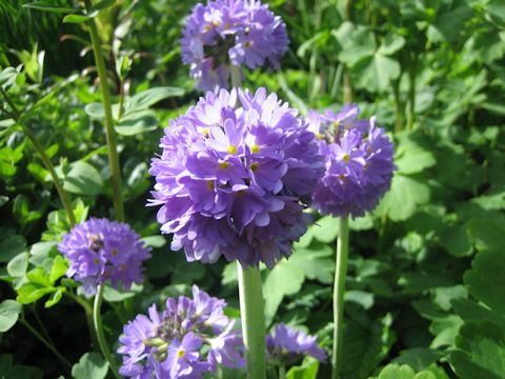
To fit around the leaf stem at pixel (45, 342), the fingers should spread 0.2 centimetres.
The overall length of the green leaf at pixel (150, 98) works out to 3.1 centimetres.
